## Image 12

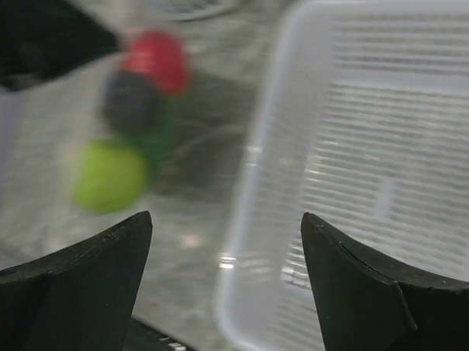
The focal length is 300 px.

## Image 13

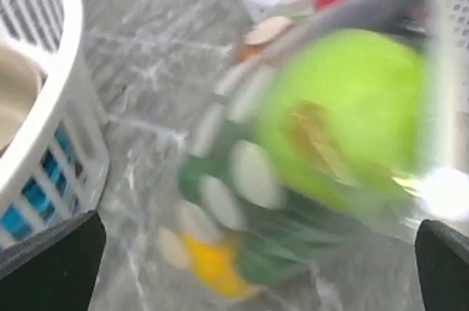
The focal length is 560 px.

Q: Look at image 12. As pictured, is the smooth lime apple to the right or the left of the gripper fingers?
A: left
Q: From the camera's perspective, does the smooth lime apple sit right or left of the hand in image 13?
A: right
